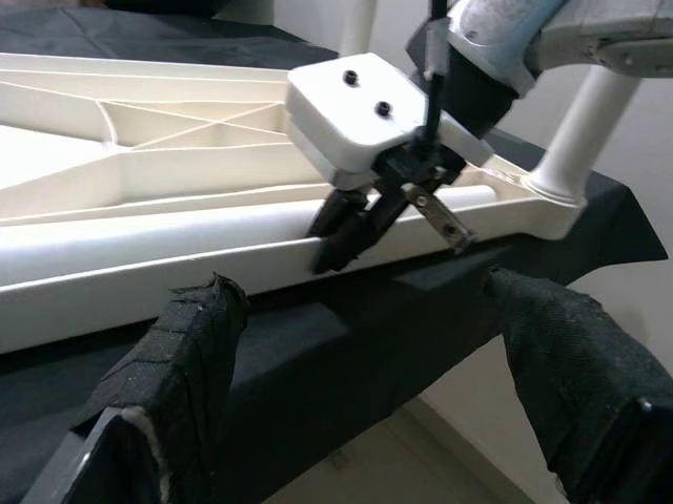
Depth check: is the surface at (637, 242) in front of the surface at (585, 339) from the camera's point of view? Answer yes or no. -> no
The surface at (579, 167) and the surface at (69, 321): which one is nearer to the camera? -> surface at (69, 321)
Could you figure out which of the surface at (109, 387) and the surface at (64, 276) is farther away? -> surface at (64, 276)
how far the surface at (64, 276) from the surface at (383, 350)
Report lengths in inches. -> 6.9
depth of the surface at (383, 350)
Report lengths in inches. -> 10.6
